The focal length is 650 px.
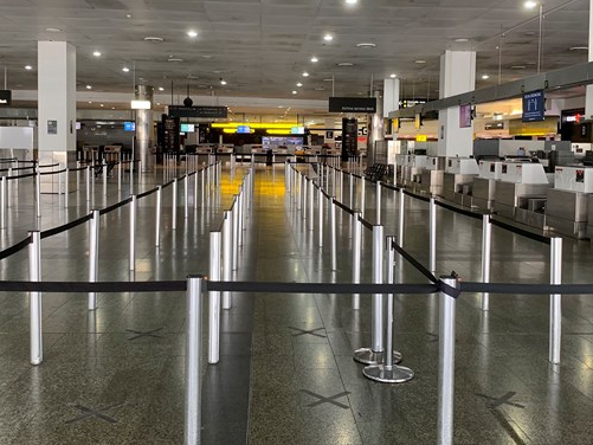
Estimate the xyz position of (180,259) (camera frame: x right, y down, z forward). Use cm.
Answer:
(-168, 53, 950)

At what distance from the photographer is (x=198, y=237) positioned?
11.7 metres

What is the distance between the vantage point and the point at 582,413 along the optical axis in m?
4.20

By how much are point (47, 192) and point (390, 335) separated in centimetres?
1756

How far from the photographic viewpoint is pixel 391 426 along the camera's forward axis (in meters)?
3.99

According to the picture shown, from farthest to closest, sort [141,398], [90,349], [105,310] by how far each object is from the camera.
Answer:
1. [105,310]
2. [90,349]
3. [141,398]

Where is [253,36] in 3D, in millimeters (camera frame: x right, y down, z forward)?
(-1310, -5738, 19730)

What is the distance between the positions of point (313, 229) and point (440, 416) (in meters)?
9.16

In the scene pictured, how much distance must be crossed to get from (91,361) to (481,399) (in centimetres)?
290

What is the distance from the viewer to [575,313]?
6.70 metres

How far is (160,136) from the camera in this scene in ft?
186

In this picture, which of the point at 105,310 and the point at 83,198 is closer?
the point at 105,310

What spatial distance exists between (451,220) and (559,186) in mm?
2465

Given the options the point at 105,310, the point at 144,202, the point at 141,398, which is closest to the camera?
the point at 141,398

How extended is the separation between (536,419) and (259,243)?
7.32m

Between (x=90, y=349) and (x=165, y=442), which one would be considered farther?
(x=90, y=349)

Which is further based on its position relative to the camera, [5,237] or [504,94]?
[504,94]

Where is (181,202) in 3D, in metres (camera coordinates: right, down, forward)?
(-3.10, -0.54, 17.63)

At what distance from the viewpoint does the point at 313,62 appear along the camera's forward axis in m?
25.9

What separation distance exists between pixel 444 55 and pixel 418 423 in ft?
65.9

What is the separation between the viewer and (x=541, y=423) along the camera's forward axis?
4052mm

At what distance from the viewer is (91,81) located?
35491 mm

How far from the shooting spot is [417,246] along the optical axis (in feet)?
35.8
